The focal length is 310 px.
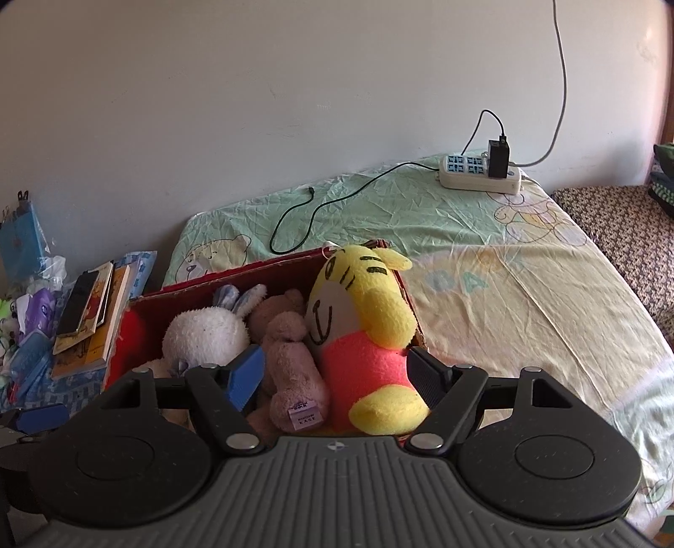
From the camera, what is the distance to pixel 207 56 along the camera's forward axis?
45.4cm

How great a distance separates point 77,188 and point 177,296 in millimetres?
571

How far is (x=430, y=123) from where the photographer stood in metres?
0.624

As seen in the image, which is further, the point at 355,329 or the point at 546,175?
the point at 546,175

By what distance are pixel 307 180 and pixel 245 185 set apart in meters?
0.139

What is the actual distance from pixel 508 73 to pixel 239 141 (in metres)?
0.634

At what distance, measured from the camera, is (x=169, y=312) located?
1.057ft

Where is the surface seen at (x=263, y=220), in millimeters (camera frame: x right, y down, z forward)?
(-146, -105, 604)

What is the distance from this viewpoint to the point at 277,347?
23.5 cm

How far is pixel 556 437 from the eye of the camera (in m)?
0.049

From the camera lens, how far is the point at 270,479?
1.80 inches

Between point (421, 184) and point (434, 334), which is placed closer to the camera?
point (434, 334)

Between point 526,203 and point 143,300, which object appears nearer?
point 143,300

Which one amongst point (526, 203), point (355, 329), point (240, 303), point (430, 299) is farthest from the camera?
point (526, 203)

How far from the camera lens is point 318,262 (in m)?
0.308

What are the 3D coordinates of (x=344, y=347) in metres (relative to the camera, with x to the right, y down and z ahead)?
(0.005, 0.054, 0.225)

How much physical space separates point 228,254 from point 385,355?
41.8 centimetres

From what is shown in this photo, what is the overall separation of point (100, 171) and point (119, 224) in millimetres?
152

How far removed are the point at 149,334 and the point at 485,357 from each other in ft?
1.315

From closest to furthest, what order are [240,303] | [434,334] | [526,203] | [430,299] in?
[240,303] < [434,334] < [430,299] < [526,203]

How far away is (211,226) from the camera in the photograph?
627 mm

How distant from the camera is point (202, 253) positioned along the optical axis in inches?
22.12

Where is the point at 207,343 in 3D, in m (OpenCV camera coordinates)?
(-0.101, 0.054, 0.226)
